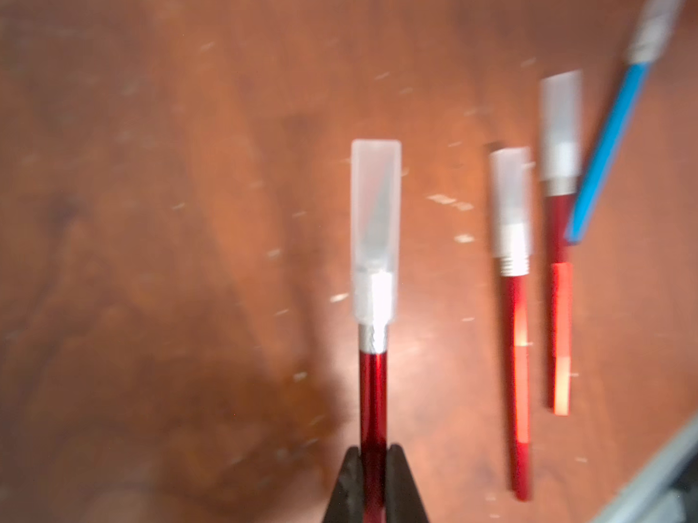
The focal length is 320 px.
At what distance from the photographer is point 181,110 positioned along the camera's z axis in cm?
10.1

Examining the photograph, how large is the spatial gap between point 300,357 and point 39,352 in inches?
2.70

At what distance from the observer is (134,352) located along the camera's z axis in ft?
0.320

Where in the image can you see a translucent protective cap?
[376, 217]

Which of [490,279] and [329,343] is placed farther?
[490,279]

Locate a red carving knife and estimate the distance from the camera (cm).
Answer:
(373, 399), 8.4 cm

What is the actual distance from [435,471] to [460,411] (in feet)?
0.081

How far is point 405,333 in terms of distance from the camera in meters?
0.122

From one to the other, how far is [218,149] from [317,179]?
3.1cm

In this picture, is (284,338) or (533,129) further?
(533,129)

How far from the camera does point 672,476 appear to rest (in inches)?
6.96

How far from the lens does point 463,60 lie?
0.130m

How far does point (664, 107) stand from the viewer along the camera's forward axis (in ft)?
0.558

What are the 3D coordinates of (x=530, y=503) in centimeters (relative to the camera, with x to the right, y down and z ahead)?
(8.7, 10.9, 14.2)

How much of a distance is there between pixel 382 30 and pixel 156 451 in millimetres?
150

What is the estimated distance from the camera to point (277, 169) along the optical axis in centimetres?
10.9

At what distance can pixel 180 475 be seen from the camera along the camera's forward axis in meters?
0.100

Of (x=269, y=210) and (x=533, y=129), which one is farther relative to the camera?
(x=533, y=129)

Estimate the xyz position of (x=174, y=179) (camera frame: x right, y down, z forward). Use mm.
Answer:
(-51, -22, 101)
